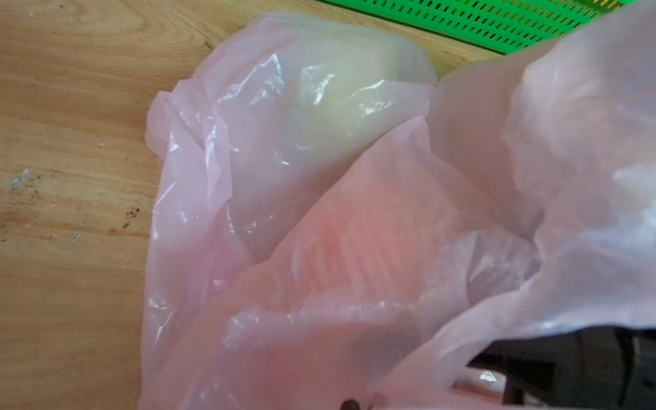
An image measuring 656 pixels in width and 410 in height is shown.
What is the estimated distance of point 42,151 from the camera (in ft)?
0.620

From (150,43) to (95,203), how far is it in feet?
0.331

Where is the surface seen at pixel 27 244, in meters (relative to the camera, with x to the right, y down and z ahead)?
(-0.132, 0.017, 0.172)

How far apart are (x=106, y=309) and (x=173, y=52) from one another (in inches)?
5.72

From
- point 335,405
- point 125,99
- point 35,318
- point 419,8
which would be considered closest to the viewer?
point 335,405

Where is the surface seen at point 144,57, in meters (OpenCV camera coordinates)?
(-0.107, -0.081, 0.225)

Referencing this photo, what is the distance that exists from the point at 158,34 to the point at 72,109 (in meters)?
0.068

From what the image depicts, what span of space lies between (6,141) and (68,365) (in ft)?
0.346

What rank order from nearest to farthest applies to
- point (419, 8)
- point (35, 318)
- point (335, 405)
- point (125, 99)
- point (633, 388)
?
point (633, 388) → point (335, 405) → point (35, 318) → point (125, 99) → point (419, 8)

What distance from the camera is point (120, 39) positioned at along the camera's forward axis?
0.225m

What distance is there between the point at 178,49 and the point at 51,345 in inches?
6.47

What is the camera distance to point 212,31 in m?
0.246

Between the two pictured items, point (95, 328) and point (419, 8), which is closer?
point (95, 328)

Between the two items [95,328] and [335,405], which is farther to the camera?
[95,328]

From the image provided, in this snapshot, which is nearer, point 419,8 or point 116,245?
point 116,245

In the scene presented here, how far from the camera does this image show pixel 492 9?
0.271 m

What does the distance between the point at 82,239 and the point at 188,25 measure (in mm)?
141

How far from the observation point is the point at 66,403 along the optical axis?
0.152 metres

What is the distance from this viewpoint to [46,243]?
0.569 feet

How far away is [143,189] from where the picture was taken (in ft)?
0.635

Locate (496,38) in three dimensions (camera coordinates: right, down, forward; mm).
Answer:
(148, -135, 301)

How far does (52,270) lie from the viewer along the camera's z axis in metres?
0.170

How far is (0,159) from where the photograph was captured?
183 millimetres
